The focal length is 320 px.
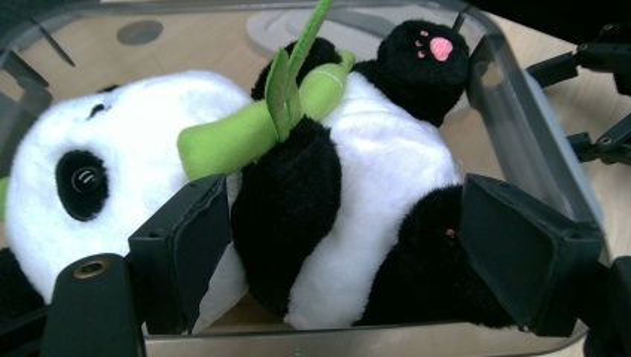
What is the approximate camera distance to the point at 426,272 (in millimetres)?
123

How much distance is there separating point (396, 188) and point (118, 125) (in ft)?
0.38

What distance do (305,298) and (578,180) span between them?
0.11m

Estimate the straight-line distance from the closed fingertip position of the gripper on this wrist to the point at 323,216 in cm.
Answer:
1.7

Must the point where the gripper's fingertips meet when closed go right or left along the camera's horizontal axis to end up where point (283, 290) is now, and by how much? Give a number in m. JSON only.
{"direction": "left", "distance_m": 0.023}

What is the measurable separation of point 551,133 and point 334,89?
9.2 centimetres

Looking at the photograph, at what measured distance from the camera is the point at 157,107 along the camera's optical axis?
0.13 meters

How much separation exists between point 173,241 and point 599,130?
35.1 cm

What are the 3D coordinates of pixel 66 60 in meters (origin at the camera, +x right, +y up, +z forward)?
(-0.137, 0.065, 0.176)

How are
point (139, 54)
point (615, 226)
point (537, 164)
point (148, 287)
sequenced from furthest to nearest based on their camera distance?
point (615, 226) > point (139, 54) > point (537, 164) > point (148, 287)

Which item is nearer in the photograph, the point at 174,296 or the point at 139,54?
the point at 174,296

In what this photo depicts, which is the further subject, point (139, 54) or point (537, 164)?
point (139, 54)

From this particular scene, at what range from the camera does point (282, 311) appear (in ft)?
0.47

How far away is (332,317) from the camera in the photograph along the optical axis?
0.13m

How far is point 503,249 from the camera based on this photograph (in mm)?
79

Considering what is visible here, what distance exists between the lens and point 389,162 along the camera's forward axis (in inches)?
5.38

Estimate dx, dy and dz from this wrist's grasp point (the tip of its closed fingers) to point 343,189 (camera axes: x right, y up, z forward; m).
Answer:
(0.002, 0.003, 0.019)

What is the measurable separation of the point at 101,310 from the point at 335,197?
0.09m

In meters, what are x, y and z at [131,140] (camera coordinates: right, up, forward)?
(-0.073, 0.015, 0.128)

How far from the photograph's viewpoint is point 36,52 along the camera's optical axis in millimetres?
162

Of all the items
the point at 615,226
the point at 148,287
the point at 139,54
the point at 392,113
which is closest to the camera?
the point at 148,287

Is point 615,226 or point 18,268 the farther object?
point 615,226

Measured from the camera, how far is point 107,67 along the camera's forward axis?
190mm

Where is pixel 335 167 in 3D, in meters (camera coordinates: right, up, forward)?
(0.008, 0.005, 0.130)

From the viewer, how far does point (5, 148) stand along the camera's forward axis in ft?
0.47

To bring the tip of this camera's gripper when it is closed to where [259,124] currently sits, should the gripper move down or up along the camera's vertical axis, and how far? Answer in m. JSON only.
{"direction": "up", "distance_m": 0.028}

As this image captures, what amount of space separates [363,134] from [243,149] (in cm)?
5.2
